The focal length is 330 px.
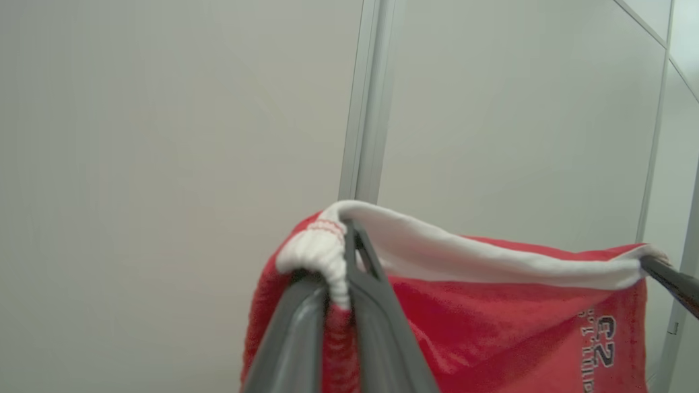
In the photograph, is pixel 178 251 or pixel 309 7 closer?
pixel 178 251

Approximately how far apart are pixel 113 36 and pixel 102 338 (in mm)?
309

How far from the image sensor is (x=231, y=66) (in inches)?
15.04

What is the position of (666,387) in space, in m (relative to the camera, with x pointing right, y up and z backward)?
(0.869, -0.526, -0.852)

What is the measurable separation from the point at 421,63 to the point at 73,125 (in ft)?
1.463

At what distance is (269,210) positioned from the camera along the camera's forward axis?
0.425 metres

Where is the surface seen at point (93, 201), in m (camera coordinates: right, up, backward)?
(-0.254, -0.005, -0.319)

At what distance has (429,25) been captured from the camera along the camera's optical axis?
0.509 meters

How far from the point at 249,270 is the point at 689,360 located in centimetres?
115.9

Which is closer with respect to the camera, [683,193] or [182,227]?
[182,227]

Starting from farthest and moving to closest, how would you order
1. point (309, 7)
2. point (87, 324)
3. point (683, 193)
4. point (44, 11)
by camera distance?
point (683, 193) > point (309, 7) > point (87, 324) > point (44, 11)

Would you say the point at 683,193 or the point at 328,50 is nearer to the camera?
the point at 328,50

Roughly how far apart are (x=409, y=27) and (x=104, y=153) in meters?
0.426

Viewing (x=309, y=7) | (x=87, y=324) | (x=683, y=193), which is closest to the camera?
(x=87, y=324)

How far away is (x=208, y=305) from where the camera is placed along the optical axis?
0.391 m

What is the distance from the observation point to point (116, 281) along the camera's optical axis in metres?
0.335

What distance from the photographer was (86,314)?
12.66 inches

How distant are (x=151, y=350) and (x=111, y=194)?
180mm

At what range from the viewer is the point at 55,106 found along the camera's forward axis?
0.295m

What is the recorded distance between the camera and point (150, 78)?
1.105ft

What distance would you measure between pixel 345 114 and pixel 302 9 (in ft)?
0.470

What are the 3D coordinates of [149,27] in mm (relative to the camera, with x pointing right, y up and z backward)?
(-204, 174, -331)

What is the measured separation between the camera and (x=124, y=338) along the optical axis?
0.343 m
